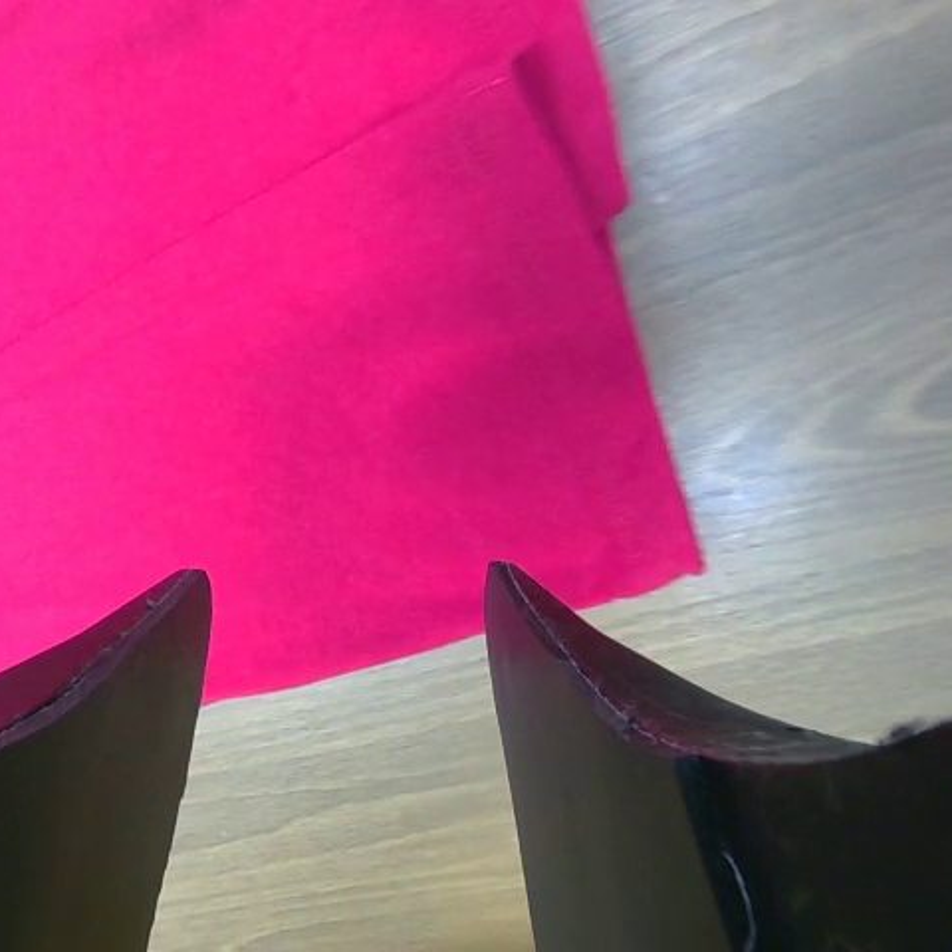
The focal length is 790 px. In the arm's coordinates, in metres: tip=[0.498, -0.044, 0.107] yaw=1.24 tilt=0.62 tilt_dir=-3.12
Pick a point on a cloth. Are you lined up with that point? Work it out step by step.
Cloth: pixel (123, 292)
Going straight down, the gripper lands at: (419, 473)
Offset right in the picture ~ -0.081 m
Offset up in the picture ~ 0.049 m
Picture right, in the arm's axes = (cos(yaw), sin(yaw)) = (cos(1.24), sin(1.24)) = (0.325, 0.946)
Picture up, in the arm's axes = (-sin(yaw), cos(yaw)) = (-0.946, 0.325)
Move = offset right * picture right + offset up * picture up = -0.081 * (0.325, 0.946) + 0.049 * (-0.946, 0.325) = (-0.073, -0.061) m
New position = tip + move = (0.498, -0.044) + (-0.073, -0.061) = (0.425, -0.105) m
Length of the move = sqrt((-0.073)**2 + (-0.061)**2) = 0.095 m
Lined up (within 0.02 m)? 0.095 >= 0.02, so no
